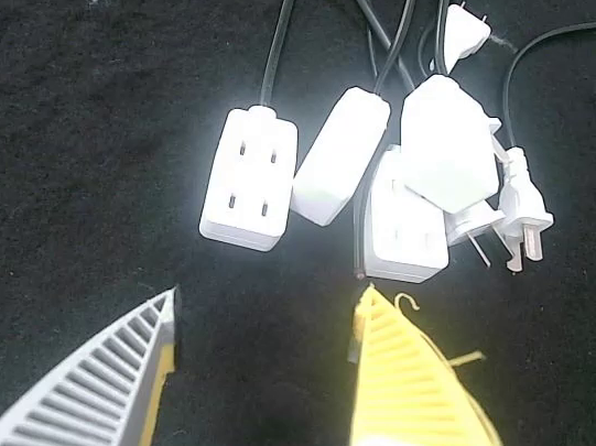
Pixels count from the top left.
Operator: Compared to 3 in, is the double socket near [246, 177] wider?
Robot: No.
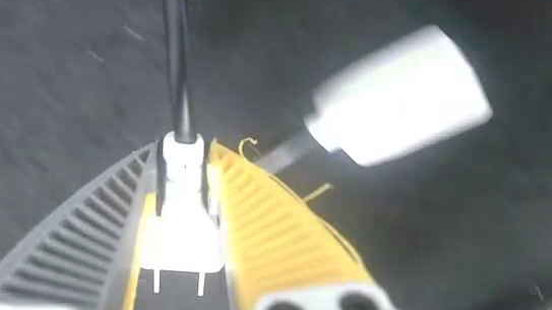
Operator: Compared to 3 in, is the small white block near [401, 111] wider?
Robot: No.
